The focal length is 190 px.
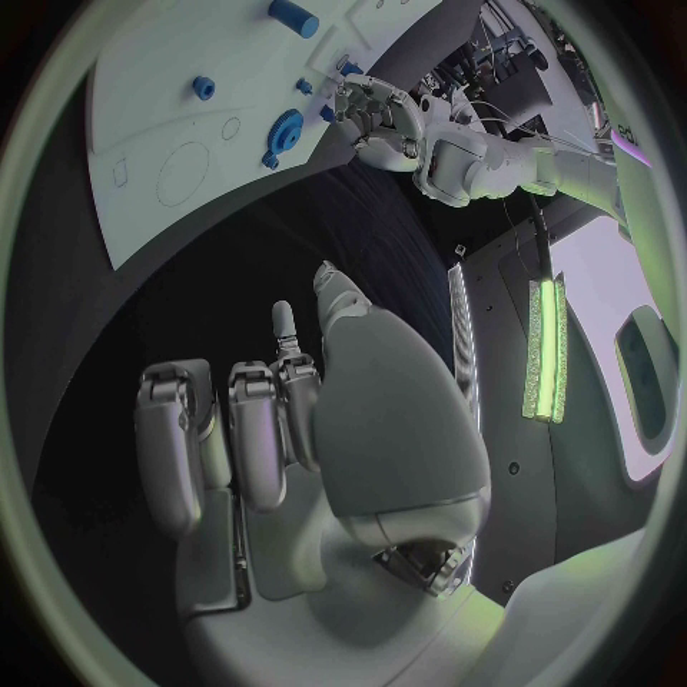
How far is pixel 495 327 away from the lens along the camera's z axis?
59.32 inches

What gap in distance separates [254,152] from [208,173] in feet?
0.242

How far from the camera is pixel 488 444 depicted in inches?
41.90

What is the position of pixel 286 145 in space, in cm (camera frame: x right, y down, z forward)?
(-7.2, -22.4, 21.3)

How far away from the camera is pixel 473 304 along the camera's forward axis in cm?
188.1

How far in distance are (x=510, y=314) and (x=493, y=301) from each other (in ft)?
0.913

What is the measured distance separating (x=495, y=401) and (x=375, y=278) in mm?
1212

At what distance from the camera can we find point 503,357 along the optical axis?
4.288 feet

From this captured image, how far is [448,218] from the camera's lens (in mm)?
2107

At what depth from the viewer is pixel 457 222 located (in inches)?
83.12

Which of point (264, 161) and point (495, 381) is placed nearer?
point (264, 161)

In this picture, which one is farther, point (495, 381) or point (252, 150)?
point (495, 381)

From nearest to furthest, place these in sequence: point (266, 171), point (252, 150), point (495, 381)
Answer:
point (252, 150) < point (266, 171) < point (495, 381)

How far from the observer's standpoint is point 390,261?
4.117 feet

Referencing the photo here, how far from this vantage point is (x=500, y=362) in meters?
1.303

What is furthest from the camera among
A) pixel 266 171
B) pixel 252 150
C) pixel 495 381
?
pixel 495 381

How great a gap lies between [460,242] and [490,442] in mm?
2101

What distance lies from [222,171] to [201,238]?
0.116 metres

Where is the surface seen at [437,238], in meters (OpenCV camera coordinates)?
(1.312, -1.111, 2.221)

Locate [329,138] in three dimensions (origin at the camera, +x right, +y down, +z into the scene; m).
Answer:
(-0.020, -0.398, 0.368)

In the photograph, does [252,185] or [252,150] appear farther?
[252,185]

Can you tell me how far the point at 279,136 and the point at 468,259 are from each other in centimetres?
293.4

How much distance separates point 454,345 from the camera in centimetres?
178.9
